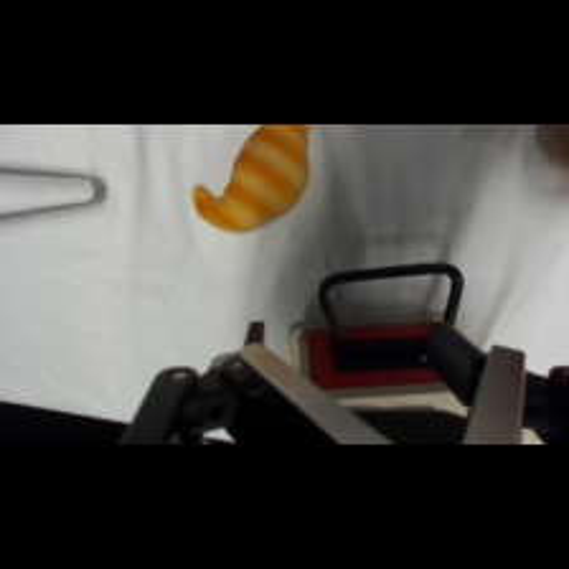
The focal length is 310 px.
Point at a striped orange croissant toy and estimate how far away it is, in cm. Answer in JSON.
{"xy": [257, 179], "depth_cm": 22.0}
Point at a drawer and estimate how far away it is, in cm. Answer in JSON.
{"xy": [377, 354], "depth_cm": 23.7}
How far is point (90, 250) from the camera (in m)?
0.27
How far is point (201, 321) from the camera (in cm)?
28.6
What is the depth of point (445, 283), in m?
0.27
